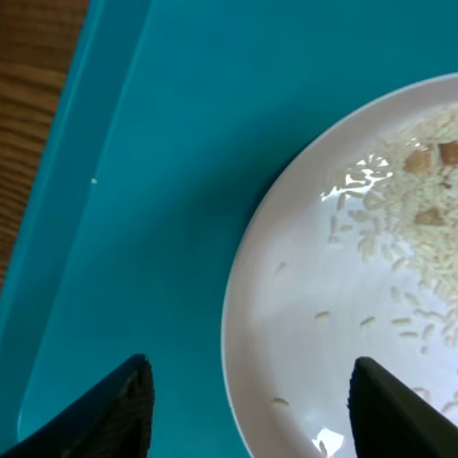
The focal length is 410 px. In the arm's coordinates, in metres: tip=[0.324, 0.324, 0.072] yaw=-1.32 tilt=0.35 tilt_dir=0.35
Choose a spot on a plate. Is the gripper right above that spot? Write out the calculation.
Plate: pixel (313, 316)
Spot straight below the gripper: (256, 301)
Gap right in the image ≈ 0.022 m
Gap up in the image ≈ -0.006 m
Image right, in the arm's axes = (cos(yaw), sin(yaw)) = (cos(-1.32), sin(-1.32)) = (0.248, -0.969)
Image up, in the arm's axes = (-sin(yaw), cos(yaw)) = (0.969, 0.248)
Move = gap right × image right + gap up × image up = 0.022 × (0.248, -0.969) + (-0.006) × (0.969, 0.248) = (0.000, -0.023) m
Goal = tip + move = (0.324, 0.324) + (0.000, -0.023) = (0.324, 0.301) m
Length of the move = √(0.000² + (-0.023)²) = 0.023 m
Lined up (within 0.02 m)? 0.023 ≥ 0.02, so no
